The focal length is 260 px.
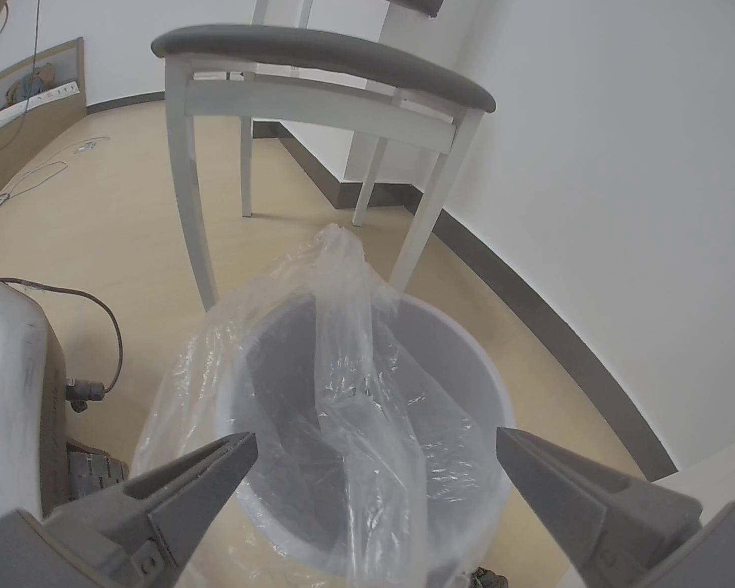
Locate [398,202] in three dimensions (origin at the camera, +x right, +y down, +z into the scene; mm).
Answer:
(116, -345, 946)

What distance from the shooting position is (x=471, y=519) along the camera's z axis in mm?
130

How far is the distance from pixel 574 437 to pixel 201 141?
5.855ft

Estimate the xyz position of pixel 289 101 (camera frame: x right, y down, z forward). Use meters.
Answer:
(-0.082, -0.202, 0.230)

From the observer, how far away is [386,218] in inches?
34.18

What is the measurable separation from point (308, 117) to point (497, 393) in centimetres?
33.4

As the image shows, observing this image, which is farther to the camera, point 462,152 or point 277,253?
point 277,253

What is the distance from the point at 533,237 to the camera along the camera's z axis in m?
0.591

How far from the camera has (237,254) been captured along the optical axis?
582mm

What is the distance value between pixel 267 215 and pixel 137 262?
0.370 metres

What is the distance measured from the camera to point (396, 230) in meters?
0.830

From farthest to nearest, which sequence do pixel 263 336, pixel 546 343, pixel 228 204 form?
pixel 228 204 → pixel 546 343 → pixel 263 336

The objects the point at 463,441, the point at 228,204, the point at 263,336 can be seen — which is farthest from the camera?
the point at 228,204

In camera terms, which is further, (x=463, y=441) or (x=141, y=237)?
(x=141, y=237)

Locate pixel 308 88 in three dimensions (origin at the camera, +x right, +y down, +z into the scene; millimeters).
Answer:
(-63, -214, 226)

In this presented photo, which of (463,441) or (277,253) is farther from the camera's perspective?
(277,253)

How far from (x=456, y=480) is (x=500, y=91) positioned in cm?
83.9

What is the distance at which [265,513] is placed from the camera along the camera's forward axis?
0.352 feet

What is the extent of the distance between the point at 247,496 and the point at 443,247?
2.722 feet

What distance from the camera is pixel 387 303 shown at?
0.254 metres

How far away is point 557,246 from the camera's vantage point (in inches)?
21.35

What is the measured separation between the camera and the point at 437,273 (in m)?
0.719

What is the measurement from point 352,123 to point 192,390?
43.7 centimetres
